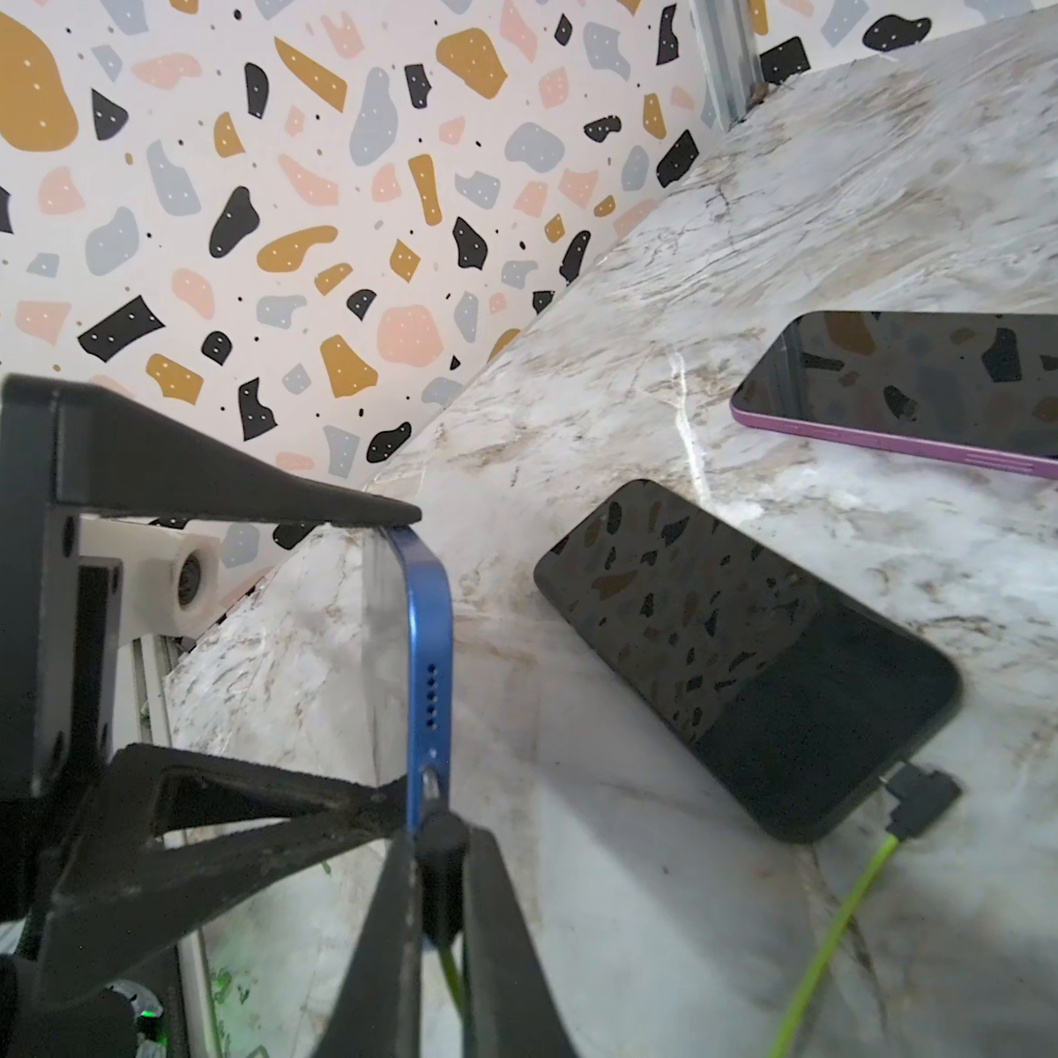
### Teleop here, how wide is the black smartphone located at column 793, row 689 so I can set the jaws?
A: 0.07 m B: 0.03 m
A: 0.07 m

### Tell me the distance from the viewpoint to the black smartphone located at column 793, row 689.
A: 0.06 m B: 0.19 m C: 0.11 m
B: 0.19 m

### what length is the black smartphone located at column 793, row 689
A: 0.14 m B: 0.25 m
A: 0.14 m

